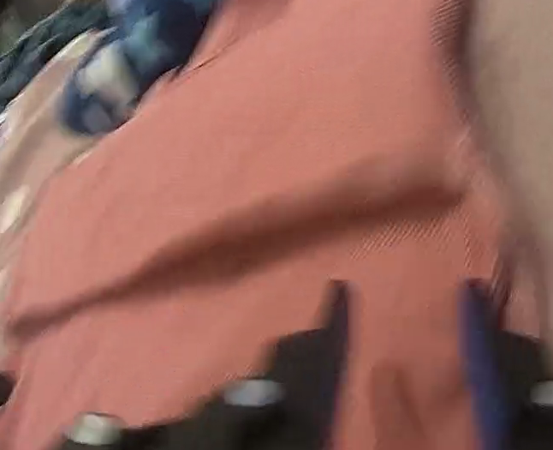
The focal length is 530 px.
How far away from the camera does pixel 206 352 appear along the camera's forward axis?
0.603 feet

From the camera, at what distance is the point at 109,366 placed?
235 millimetres

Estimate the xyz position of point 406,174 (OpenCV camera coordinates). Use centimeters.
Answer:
(3.7, -1.4, 14.6)

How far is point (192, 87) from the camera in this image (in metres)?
0.30

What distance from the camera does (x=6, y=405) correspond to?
1.015 feet

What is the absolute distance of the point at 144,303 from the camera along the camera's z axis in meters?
0.24

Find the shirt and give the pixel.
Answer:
[266, 165]

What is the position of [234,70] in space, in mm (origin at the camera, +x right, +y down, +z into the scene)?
(-24, -80, 271)

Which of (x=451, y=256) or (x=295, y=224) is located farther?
(x=295, y=224)

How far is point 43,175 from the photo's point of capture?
0.68 metres

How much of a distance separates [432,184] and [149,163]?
193 mm

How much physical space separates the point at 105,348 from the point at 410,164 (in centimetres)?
17.7

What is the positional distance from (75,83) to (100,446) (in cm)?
50.6

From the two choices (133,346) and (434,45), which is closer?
(434,45)

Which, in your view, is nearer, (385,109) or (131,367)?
(385,109)

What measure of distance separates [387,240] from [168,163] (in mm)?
158

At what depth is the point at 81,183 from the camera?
1.225 feet

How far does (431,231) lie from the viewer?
0.442 ft
